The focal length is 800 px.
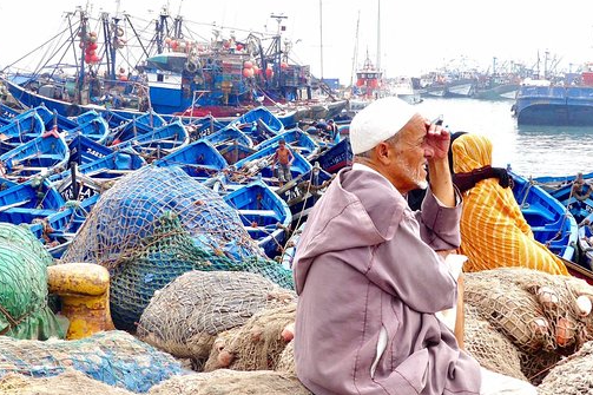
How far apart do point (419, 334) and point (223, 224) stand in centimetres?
380

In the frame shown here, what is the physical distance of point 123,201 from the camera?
17.9 ft

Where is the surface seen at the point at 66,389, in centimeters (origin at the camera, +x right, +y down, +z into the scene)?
(-79, 66, 277)

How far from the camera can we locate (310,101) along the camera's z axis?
33.2 meters

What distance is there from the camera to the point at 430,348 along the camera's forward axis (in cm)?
208

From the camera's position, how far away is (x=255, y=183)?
11.9 m

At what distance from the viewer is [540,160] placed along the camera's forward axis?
36.6 metres

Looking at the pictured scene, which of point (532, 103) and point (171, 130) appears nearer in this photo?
point (171, 130)

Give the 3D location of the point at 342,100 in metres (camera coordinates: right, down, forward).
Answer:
(1.97, -4.14, 34.16)

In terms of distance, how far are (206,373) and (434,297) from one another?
67.1 inches

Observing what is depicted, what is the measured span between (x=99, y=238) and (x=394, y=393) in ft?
12.6

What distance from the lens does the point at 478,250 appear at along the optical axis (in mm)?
4438

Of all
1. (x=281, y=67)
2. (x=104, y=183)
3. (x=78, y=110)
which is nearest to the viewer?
(x=104, y=183)

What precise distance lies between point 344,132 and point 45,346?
65.4 ft

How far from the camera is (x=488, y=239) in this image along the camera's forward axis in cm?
441

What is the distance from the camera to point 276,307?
4001 millimetres

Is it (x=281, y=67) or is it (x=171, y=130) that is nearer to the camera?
(x=171, y=130)

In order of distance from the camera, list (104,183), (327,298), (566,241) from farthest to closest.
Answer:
(104,183)
(566,241)
(327,298)

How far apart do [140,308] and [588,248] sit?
17.5ft

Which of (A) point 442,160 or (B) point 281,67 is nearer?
(A) point 442,160

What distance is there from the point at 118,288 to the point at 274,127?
19318mm

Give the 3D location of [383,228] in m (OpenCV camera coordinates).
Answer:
(0.22, 0.08, 1.97)

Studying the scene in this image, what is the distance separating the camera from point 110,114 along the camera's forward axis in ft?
84.8
